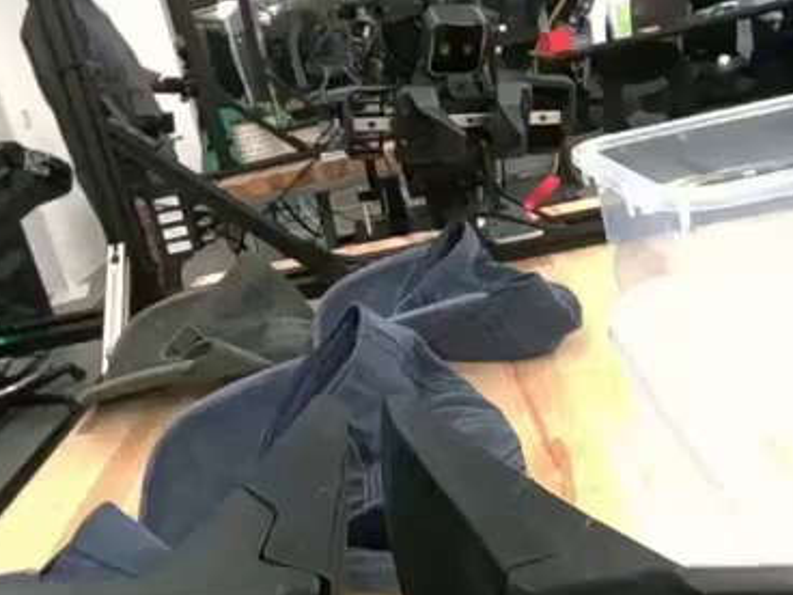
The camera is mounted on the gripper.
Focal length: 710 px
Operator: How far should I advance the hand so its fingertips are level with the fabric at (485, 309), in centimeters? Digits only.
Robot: 40.0
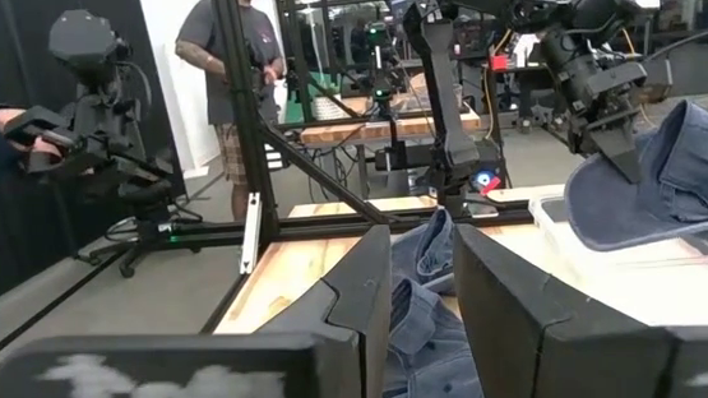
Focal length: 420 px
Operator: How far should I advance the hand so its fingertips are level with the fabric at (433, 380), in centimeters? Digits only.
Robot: 23.9
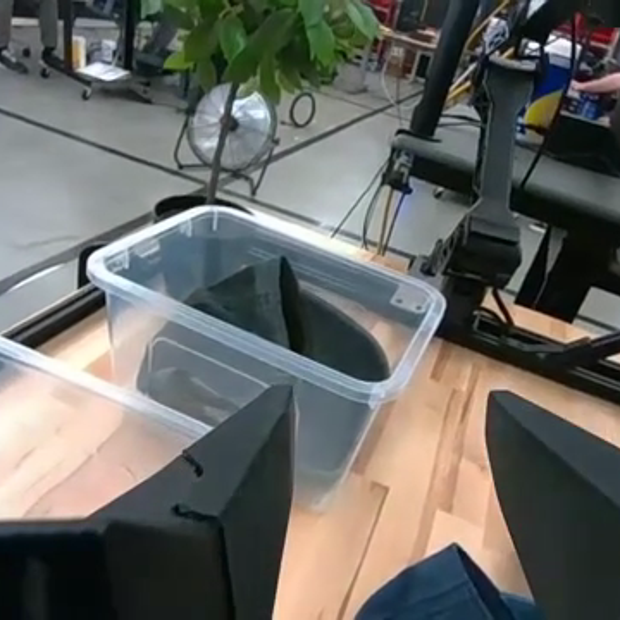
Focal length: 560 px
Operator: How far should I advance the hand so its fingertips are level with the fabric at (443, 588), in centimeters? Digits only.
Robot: 20.7
